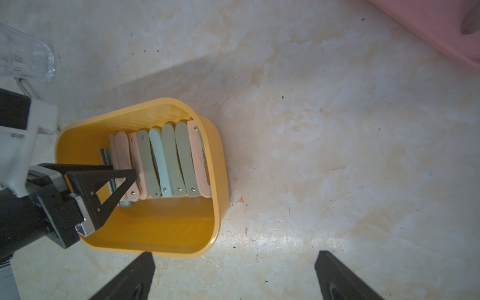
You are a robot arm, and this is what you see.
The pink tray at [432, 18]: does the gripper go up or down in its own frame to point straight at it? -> up
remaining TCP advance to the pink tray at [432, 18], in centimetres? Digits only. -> 11.0
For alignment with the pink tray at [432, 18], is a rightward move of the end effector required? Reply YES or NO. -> YES.
